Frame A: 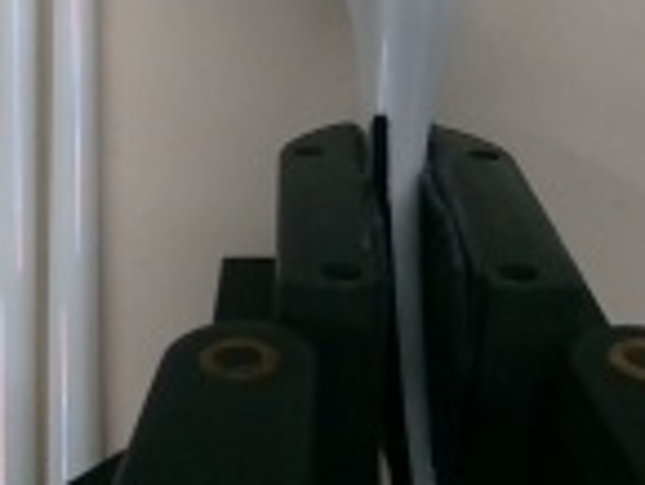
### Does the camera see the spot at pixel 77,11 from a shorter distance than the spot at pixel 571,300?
no

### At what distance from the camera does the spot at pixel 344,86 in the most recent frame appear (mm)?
about 117 mm

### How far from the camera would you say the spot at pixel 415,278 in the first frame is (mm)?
about 95 mm

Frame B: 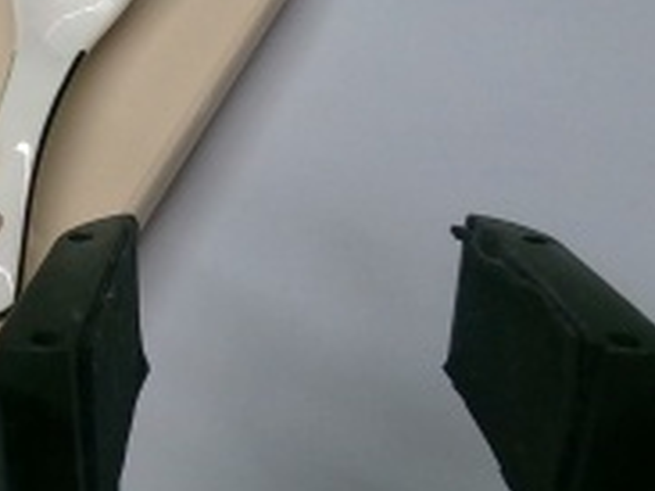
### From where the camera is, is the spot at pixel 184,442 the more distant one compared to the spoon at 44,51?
no

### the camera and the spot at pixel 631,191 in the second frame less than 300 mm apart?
yes

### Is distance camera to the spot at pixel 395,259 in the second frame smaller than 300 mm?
yes

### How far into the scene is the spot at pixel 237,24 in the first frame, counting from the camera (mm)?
about 123 mm

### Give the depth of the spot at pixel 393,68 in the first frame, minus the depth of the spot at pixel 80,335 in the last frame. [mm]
24 mm

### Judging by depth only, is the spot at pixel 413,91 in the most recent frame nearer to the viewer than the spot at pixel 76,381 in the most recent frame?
no

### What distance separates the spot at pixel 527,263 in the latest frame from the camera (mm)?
about 91 mm

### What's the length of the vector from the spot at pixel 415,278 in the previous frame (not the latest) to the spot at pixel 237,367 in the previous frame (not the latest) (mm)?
about 28 mm

